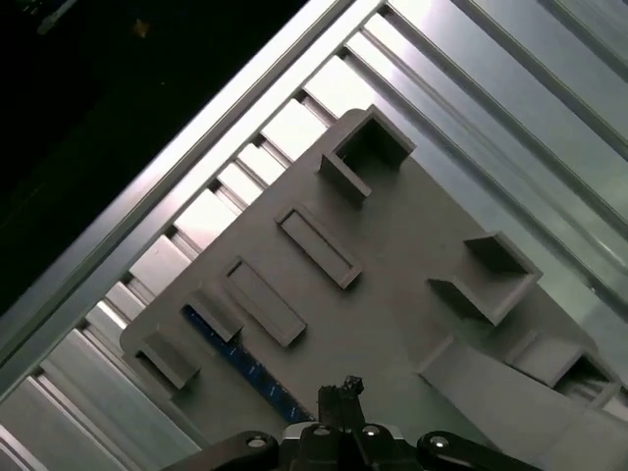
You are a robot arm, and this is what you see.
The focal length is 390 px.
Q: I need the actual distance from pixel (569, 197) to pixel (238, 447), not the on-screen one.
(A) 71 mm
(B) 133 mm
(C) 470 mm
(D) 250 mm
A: (D) 250 mm
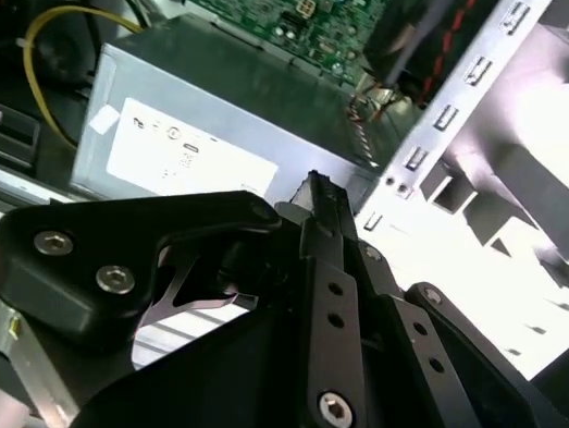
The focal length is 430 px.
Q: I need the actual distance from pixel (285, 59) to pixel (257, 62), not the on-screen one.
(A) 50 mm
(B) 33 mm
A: (A) 50 mm
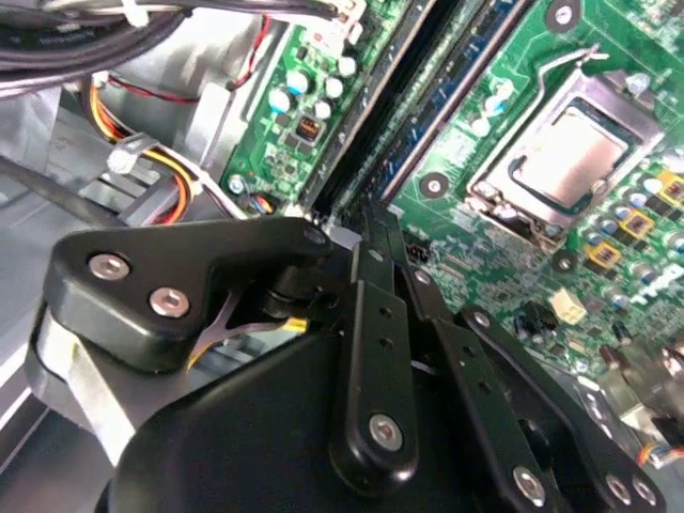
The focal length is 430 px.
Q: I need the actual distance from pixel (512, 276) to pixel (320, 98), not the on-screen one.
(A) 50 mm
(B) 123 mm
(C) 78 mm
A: (B) 123 mm
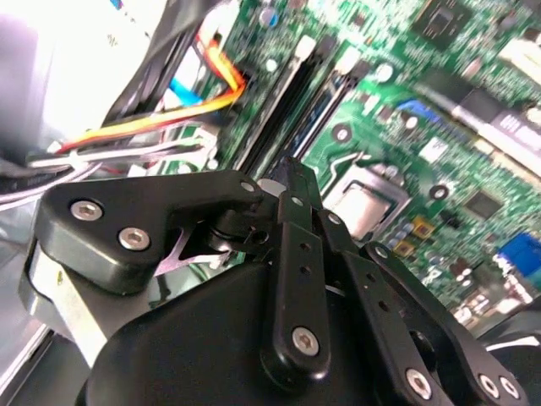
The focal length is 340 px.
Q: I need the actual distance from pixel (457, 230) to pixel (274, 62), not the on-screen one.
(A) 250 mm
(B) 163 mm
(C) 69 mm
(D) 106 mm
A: (B) 163 mm
